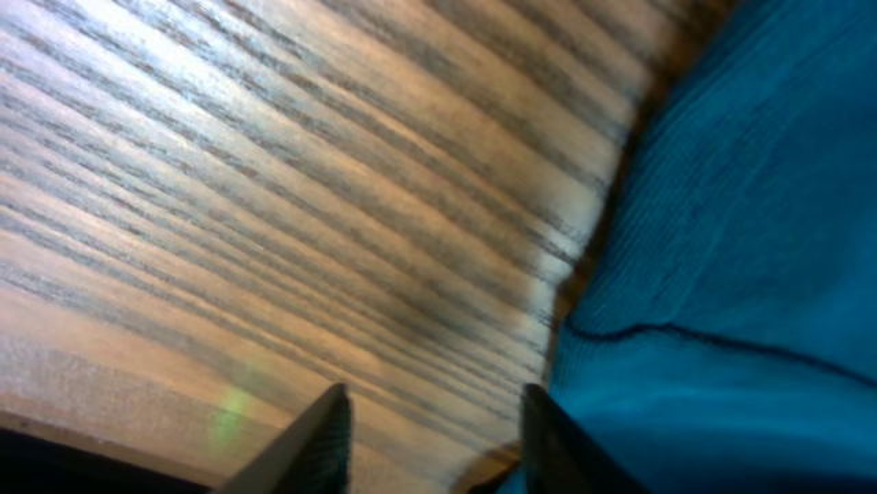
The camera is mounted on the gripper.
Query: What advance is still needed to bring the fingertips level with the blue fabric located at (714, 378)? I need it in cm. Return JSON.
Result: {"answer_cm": 1.0}
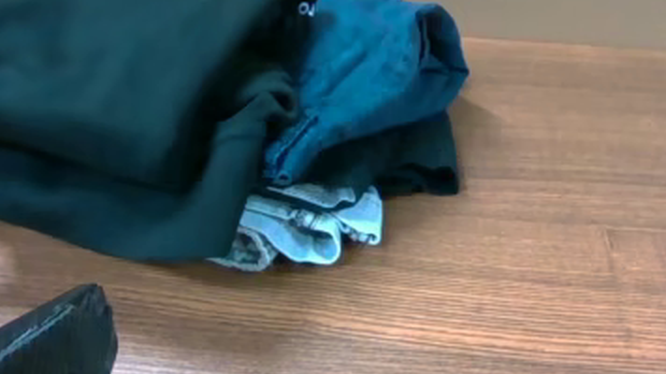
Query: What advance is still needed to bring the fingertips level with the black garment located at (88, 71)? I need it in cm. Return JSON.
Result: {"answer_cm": 21.1}
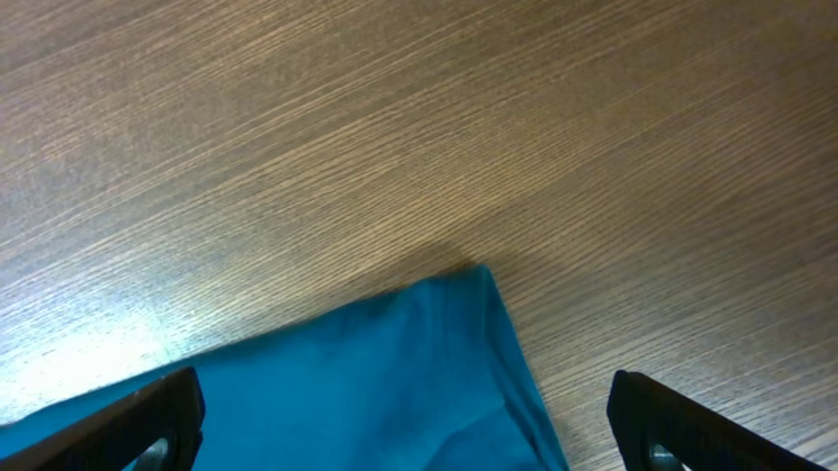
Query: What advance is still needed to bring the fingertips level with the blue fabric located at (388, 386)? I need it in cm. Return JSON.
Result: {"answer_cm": 10.1}
